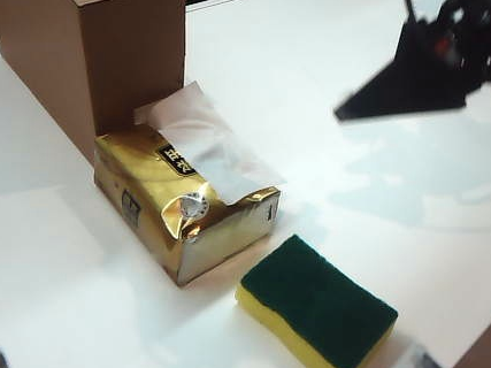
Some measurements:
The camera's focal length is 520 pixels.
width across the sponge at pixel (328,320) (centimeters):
7
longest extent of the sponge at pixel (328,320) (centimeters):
10
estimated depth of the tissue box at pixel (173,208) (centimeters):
39
